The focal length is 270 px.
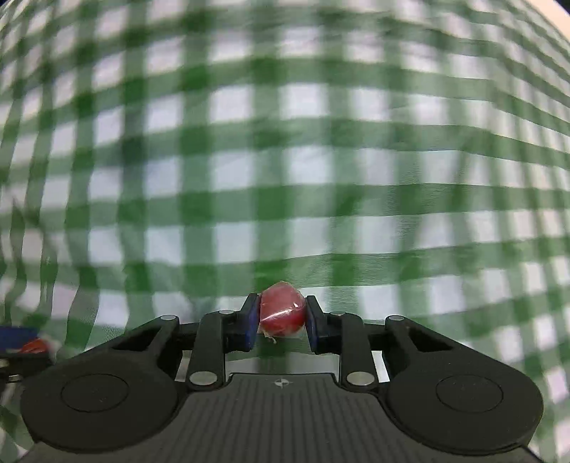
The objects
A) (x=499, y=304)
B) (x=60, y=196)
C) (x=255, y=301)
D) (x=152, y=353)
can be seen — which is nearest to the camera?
(x=152, y=353)

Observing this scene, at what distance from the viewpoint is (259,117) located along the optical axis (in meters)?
0.218

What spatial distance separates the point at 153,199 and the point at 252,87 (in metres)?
0.138

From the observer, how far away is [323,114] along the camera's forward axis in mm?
218

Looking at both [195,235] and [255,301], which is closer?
[255,301]

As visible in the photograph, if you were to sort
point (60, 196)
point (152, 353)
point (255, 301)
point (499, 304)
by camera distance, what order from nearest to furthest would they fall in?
point (152, 353) → point (255, 301) → point (499, 304) → point (60, 196)

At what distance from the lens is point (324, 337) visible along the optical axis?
0.305 ft

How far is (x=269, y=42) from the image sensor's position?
200 millimetres

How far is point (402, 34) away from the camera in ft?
0.642

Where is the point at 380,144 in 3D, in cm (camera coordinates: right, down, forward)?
(8.8, -8.5, 22.0)

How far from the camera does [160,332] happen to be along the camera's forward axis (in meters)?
0.078

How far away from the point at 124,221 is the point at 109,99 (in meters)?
0.130

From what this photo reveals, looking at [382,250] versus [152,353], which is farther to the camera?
[382,250]

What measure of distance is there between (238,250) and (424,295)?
6.39 inches

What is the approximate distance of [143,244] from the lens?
21.9 centimetres

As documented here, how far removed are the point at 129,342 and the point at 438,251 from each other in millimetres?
238

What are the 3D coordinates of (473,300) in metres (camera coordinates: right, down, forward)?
(0.168, 0.055, 0.187)

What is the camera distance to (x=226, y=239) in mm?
223

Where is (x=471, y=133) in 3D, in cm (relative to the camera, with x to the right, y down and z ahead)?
(20.0, -11.1, 21.4)

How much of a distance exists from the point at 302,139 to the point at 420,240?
13.9 centimetres

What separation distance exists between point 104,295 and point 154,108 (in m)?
0.181

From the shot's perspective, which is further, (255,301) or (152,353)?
(255,301)

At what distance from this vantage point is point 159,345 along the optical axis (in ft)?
0.229
